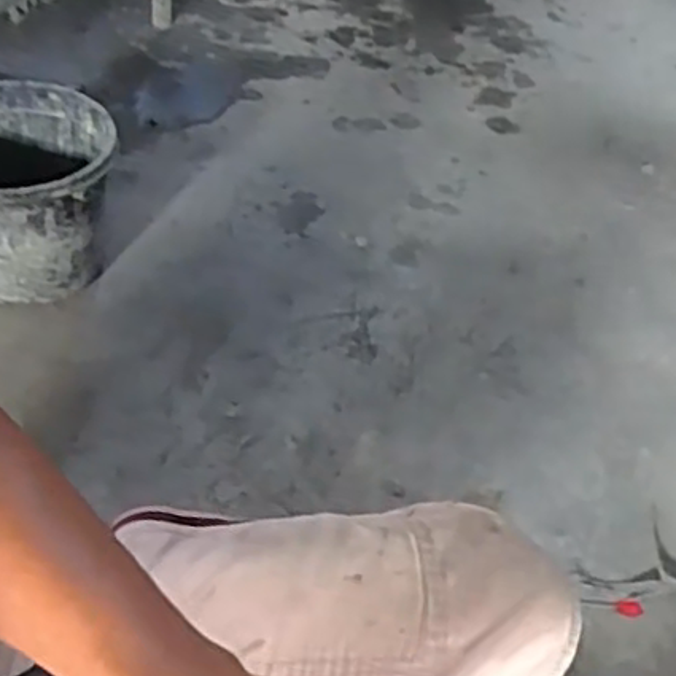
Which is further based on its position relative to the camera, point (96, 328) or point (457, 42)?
point (457, 42)

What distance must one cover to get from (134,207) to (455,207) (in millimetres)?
461

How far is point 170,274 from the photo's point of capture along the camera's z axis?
1.273 m

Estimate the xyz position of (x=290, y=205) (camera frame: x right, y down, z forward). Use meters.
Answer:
(-0.067, -0.186, 1.396)

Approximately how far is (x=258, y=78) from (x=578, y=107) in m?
0.544

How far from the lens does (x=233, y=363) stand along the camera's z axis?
3.773 feet

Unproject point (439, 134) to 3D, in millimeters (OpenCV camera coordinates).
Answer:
(164, -329, 1605)

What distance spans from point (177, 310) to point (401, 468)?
34.3 cm

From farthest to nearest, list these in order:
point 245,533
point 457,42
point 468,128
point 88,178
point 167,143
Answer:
point 457,42, point 468,128, point 167,143, point 88,178, point 245,533

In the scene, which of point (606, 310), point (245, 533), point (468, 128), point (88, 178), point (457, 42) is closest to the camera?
point (245, 533)

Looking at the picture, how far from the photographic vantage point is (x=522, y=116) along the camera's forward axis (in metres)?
1.677

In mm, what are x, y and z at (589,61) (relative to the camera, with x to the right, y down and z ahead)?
(459, -505, 1825)

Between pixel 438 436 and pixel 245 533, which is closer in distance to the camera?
pixel 245 533

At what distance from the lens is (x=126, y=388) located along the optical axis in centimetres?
109.6

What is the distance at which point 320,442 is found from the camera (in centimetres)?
109.9

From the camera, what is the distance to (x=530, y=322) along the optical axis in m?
1.265

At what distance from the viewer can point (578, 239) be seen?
1.415 m

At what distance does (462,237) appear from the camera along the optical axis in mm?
1397

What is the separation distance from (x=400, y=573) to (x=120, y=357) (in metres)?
0.617

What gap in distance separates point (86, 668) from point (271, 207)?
1.086 metres

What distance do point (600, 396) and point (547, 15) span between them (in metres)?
1.044

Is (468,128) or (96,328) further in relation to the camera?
(468,128)

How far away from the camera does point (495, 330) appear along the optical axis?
49.31 inches
